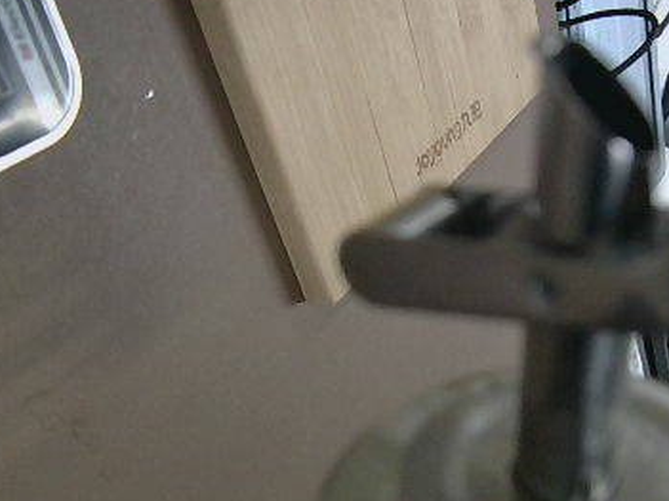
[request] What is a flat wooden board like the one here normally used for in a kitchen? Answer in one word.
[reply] Cutting
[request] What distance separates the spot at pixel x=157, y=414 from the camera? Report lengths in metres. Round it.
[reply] 0.34 m
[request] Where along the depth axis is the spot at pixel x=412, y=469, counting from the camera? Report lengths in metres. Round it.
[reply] 0.16 m
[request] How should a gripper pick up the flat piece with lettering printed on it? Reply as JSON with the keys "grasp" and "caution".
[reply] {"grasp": "pinch it across its thickness at an exposed edge", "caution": "keep it level and avoid knocking the things around it"}
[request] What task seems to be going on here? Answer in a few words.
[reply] Unclear, perhaps handling kitchen items
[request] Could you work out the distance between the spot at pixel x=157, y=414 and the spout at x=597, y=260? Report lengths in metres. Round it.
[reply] 0.25 m
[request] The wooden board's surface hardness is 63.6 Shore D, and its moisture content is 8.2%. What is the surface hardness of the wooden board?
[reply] The wooden board's surface hardness is 63.6 Shore D.
